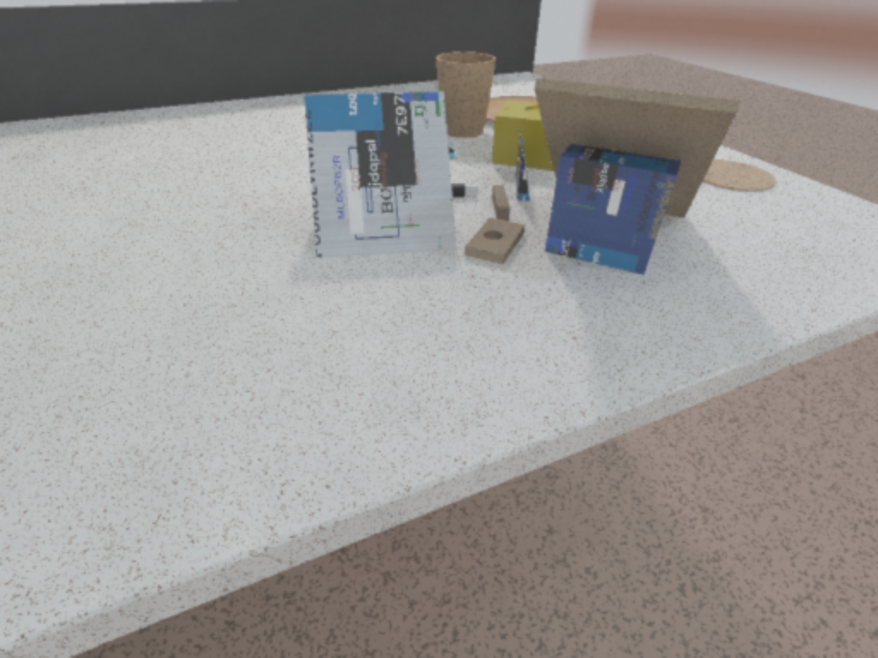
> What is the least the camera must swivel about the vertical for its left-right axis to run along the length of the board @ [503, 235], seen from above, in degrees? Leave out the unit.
65
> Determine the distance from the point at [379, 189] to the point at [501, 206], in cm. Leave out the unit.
13
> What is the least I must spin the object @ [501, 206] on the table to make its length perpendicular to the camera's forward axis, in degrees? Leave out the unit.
89
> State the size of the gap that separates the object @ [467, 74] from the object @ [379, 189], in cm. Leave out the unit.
22
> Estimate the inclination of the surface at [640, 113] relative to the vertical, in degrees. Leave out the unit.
48
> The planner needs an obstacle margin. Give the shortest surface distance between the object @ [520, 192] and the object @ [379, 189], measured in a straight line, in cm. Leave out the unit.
9
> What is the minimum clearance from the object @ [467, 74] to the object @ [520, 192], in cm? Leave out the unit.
14
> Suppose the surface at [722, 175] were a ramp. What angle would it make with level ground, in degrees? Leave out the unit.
1
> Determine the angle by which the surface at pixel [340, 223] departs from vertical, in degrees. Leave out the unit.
41
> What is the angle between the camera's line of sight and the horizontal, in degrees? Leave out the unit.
39
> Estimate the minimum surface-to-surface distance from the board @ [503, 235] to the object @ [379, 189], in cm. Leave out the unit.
1
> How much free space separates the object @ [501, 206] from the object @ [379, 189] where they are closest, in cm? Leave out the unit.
5
